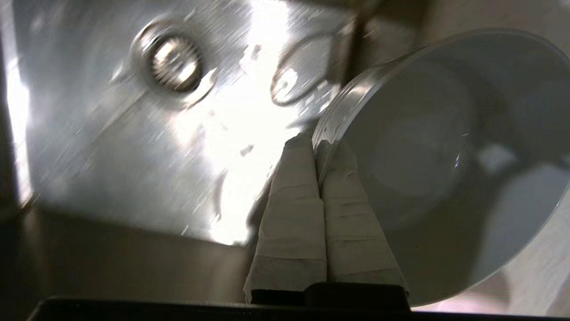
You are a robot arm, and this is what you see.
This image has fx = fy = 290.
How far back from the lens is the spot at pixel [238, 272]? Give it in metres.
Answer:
0.438
